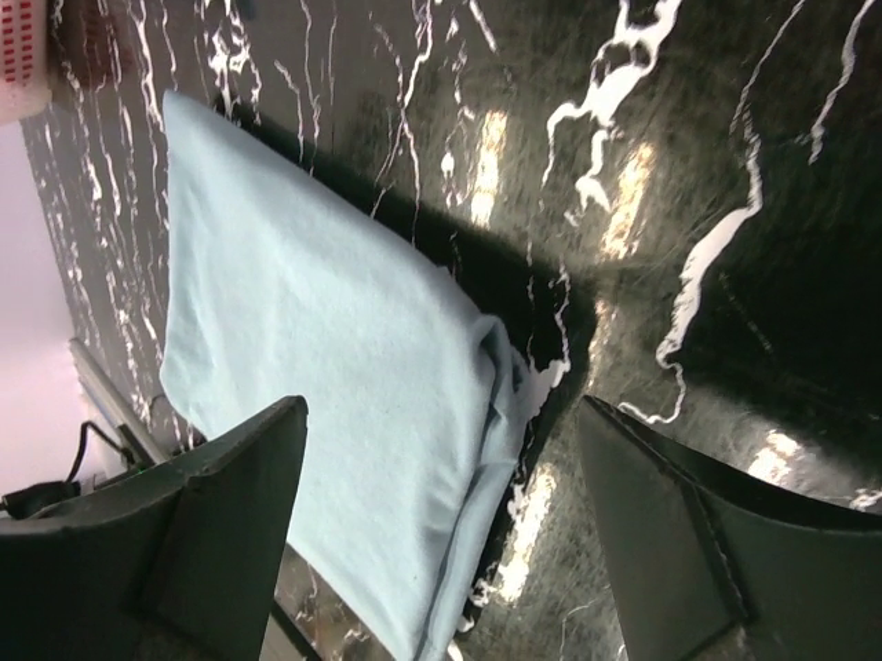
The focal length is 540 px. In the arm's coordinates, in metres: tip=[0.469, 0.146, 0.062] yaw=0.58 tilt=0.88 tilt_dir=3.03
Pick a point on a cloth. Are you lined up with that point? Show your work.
Cloth: at (301, 299)
Going straight down, the gripper lands at: (501, 375)
Gap right in the image ≈ -0.108 m
Gap up in the image ≈ 0.004 m
Image right, in the arm's axes = (cos(yaw), sin(yaw)) = (cos(0.58), sin(0.58)) = (0.836, 0.548)
Image up, in the arm's axes = (-sin(yaw), cos(yaw)) = (-0.548, 0.836)
Move = gap right × image right + gap up × image up = -0.108 × (0.836, 0.548) + 0.004 × (-0.548, 0.836) = (-0.092, -0.056) m
New position = tip + move = (0.469, 0.146) + (-0.092, -0.056) = (0.377, 0.090) m
Length of the move = √((-0.092)² + (-0.056)²) = 0.108 m
Lined up (within 0.02 m)? 0.108 ≥ 0.02, so no
